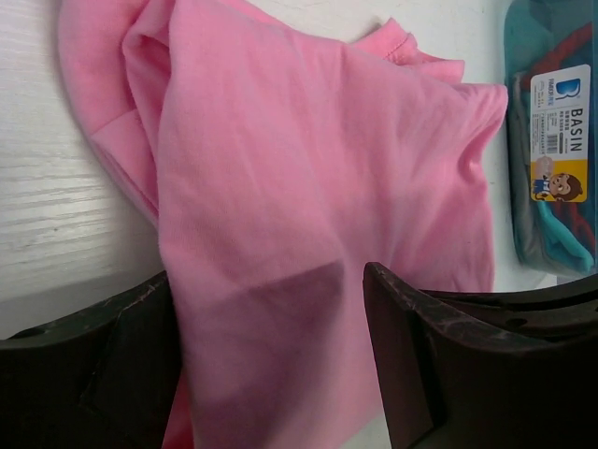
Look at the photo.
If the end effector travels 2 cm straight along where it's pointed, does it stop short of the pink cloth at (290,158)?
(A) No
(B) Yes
(B) Yes
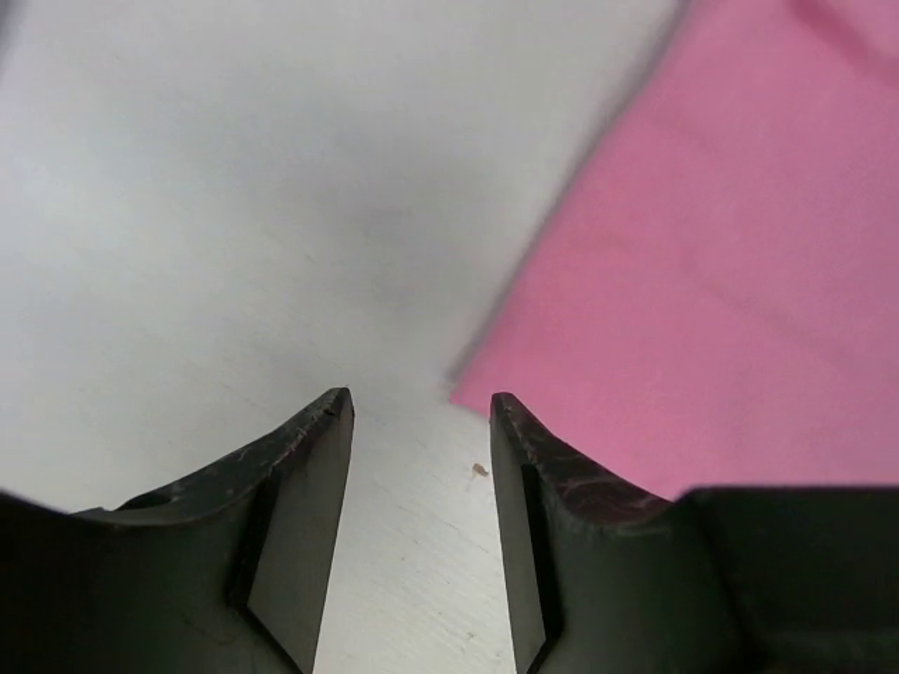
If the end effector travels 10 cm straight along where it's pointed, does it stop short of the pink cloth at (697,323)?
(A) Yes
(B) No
(B) No
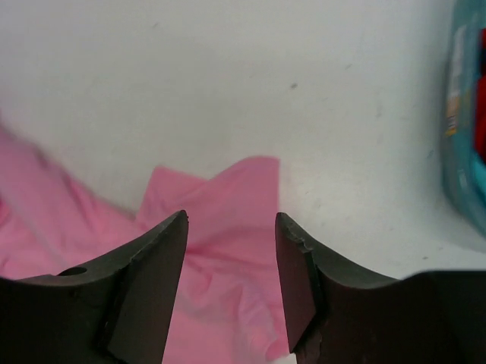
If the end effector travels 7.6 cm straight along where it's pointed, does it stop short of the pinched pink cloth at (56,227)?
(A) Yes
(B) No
(A) Yes
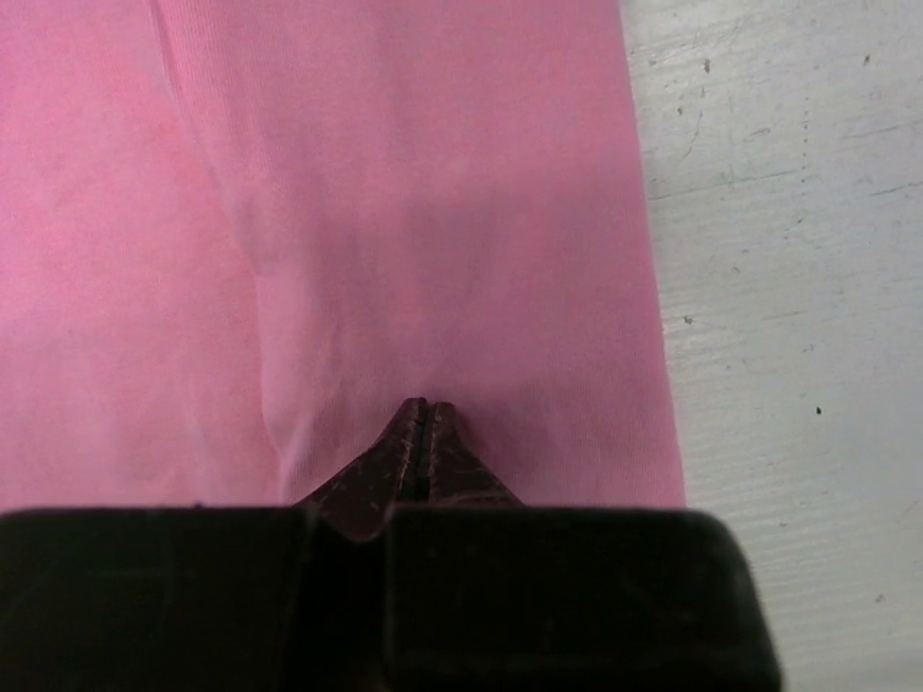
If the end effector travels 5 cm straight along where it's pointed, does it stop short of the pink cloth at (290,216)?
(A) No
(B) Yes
(A) No
